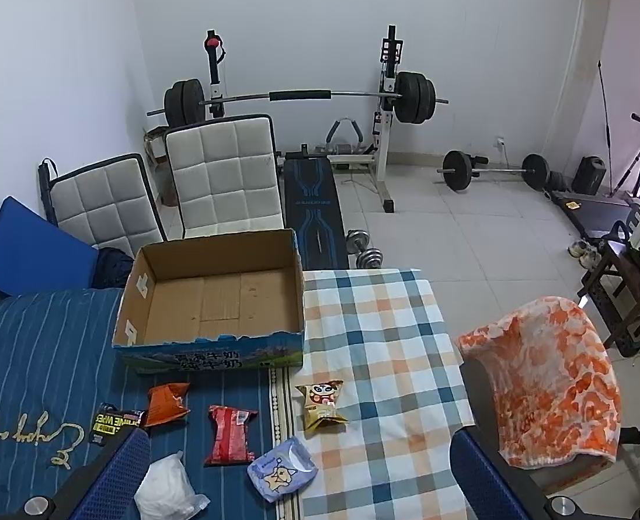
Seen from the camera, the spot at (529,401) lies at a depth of 634 mm.
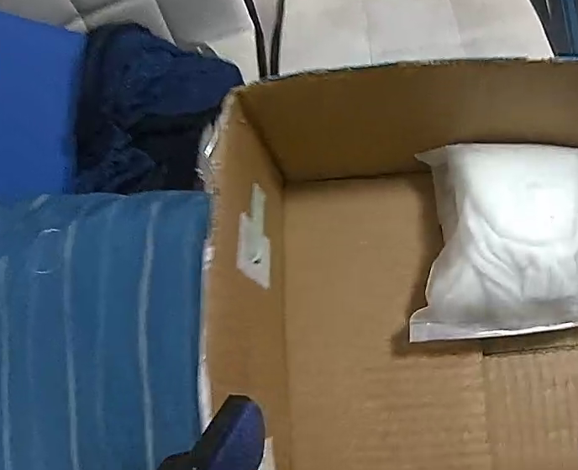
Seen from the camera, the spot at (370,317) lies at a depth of 300 mm.
